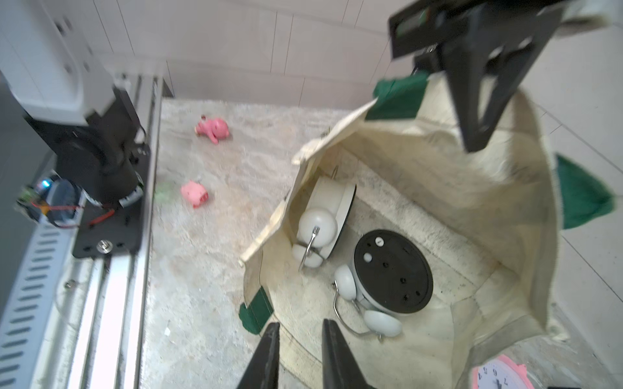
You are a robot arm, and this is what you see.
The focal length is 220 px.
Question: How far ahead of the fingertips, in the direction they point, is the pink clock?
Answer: About 130mm, forward only.

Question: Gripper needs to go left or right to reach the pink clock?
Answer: Confirmed: right.

